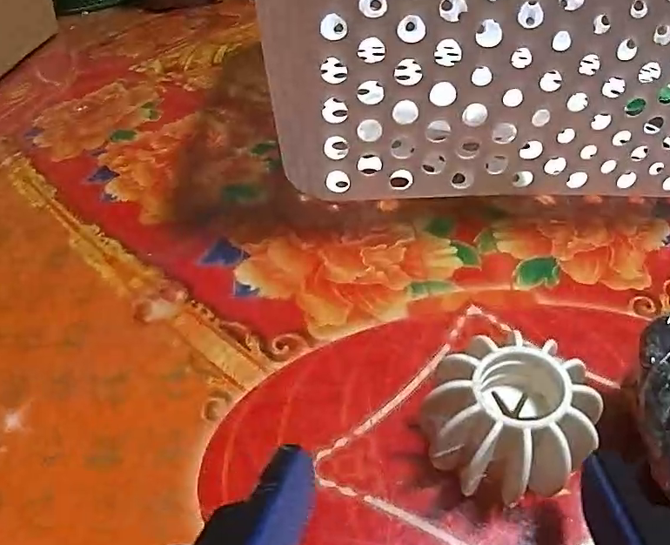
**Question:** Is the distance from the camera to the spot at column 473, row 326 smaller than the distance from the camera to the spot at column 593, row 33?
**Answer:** no

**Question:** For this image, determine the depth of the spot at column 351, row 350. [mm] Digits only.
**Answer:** 167

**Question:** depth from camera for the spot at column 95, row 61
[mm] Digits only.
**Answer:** 379

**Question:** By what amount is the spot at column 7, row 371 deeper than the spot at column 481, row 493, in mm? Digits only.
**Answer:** 40

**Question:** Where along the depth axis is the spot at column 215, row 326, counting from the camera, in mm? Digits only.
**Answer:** 177

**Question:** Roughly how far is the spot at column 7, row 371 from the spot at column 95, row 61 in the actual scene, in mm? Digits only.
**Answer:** 301

